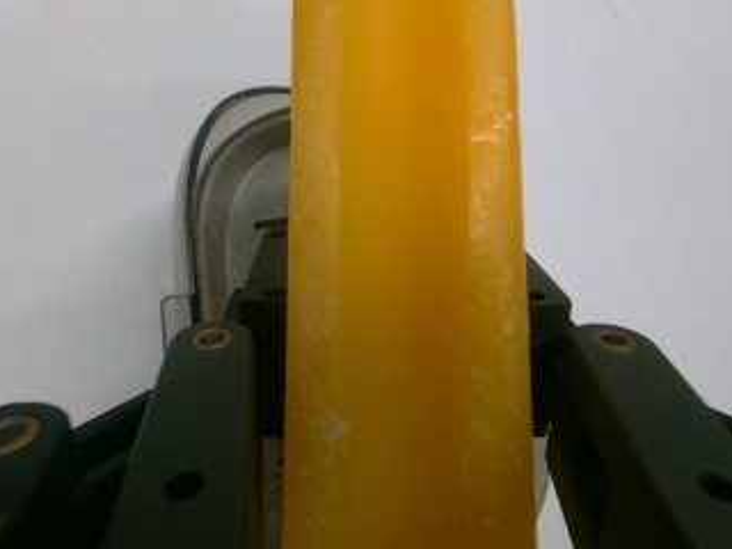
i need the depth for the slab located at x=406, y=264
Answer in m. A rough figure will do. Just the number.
0.07

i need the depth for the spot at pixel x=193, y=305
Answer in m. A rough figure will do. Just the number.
0.12

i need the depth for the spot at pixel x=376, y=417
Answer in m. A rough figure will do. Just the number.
0.07

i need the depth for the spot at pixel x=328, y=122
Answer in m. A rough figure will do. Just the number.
0.07

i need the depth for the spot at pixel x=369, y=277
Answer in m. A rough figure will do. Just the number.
0.07

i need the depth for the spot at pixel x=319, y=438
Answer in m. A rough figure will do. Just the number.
0.07

